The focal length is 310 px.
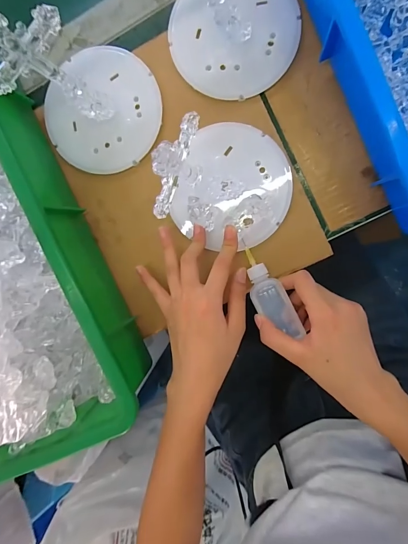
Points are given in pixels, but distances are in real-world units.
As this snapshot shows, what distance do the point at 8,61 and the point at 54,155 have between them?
110mm

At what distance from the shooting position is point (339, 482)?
34.4 cm

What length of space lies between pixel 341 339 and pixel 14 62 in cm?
36.3

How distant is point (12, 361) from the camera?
0.30 metres

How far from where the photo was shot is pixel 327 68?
0.939ft

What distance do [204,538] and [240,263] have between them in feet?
2.54

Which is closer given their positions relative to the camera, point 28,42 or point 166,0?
point 28,42

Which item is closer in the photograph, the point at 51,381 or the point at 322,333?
the point at 322,333

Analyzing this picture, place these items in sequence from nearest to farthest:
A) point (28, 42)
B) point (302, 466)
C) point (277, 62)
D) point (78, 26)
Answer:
point (28, 42)
point (277, 62)
point (78, 26)
point (302, 466)

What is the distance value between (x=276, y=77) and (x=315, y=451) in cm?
42.3

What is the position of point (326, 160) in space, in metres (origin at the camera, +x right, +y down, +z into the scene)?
(0.126, -0.115, 0.302)

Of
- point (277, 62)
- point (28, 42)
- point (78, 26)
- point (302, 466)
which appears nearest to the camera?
point (28, 42)

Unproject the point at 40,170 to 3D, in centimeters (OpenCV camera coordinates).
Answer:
(-16.2, -10.3, 31.6)

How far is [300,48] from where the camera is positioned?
0.29m

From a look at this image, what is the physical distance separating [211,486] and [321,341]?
0.78 meters

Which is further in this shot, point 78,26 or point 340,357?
point 78,26

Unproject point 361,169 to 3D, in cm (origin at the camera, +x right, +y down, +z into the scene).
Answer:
(16.0, -10.4, 29.5)

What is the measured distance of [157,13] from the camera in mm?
313

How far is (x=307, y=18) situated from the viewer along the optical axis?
283mm

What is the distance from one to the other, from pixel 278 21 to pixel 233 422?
51.6 cm

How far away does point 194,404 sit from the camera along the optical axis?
29.4 centimetres

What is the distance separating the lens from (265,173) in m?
0.31

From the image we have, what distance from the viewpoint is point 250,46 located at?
0.29m
